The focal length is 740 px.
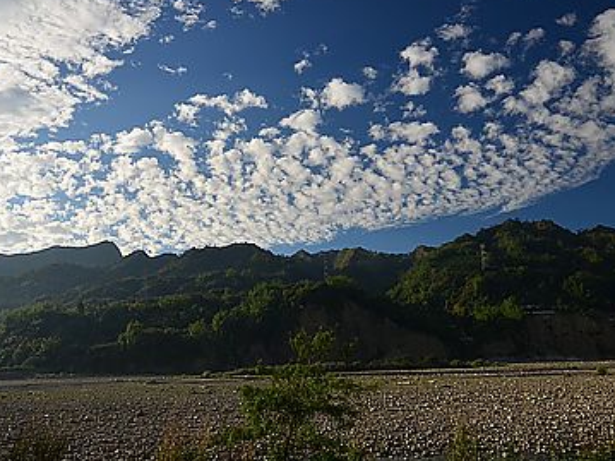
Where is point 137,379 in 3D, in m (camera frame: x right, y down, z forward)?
(-13.78, 12.13, 59.90)

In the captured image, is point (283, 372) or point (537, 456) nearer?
point (283, 372)

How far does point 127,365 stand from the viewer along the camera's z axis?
244 ft

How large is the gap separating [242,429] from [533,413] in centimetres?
1819

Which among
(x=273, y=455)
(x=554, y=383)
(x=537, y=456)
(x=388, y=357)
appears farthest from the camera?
(x=388, y=357)

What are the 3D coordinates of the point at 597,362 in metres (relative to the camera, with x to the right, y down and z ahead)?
(28.05, 12.82, 73.71)

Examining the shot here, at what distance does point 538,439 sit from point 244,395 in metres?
11.9

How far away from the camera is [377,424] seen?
2278 centimetres

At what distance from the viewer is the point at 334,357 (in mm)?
10748

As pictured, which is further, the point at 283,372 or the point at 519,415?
the point at 519,415

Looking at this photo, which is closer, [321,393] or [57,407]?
[321,393]

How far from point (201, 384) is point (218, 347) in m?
29.8

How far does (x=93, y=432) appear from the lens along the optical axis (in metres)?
23.5

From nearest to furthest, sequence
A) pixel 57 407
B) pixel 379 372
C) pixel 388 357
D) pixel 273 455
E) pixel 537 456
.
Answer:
1. pixel 273 455
2. pixel 537 456
3. pixel 57 407
4. pixel 379 372
5. pixel 388 357

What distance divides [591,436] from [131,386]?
3613 cm

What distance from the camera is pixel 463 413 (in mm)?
25727

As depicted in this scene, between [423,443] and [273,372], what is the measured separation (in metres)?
10.6

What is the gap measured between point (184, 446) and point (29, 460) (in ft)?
6.55

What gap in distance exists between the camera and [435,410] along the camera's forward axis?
27.3 m

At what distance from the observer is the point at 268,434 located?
9558mm

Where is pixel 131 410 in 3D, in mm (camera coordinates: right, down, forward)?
(-7403, 7552, 30962)

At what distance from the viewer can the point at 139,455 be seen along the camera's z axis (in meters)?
18.8

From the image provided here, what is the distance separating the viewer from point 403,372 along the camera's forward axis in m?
56.2
